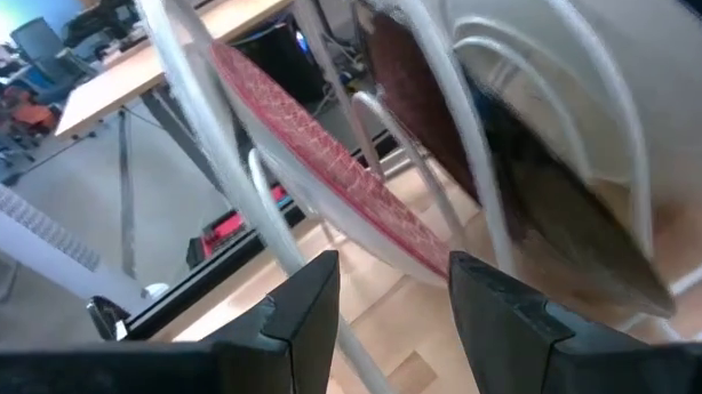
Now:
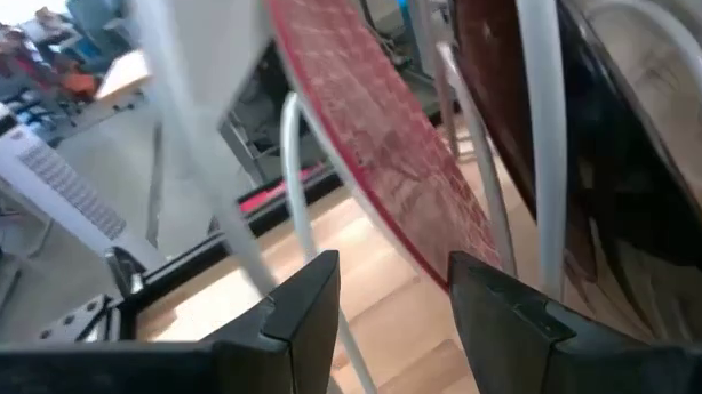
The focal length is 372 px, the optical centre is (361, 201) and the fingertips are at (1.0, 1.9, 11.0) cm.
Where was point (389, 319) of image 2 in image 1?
[364, 337]
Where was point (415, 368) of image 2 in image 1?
[391, 380]
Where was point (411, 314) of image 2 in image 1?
[380, 332]
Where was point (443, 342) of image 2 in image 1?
[409, 355]
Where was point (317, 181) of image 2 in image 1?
[286, 206]
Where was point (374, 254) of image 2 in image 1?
[351, 272]
